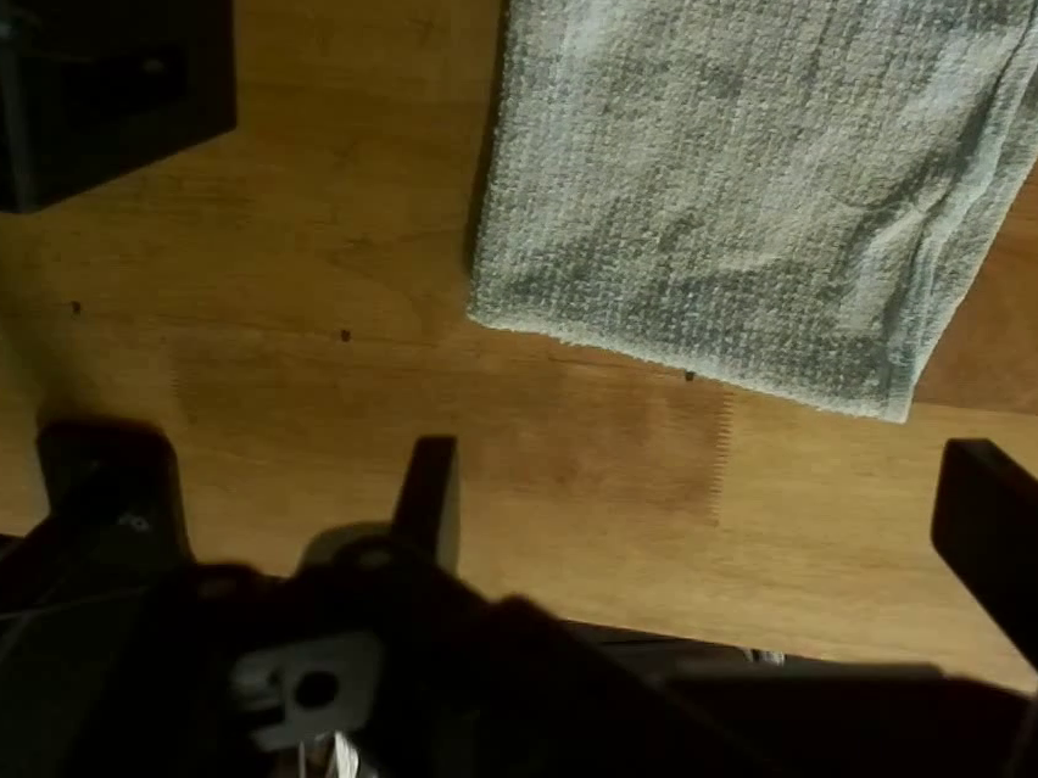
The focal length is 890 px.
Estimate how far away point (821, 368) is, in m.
0.369
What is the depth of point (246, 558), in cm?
49.8
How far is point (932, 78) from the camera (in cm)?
31.9
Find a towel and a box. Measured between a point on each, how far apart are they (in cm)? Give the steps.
Towel: pixel (723, 146), depth: about 34.8 cm
Box: pixel (126, 98), depth: about 32.0 cm
Gap in the image plane: about 22.0 cm
Depth gap = 34.8 - 32.0 = 2.8 cm
Total distance = sqrt(gap in the image plane^2 + depth gap^2) = sqrt(22.0^2 + 2.8^2) = 22.2 cm
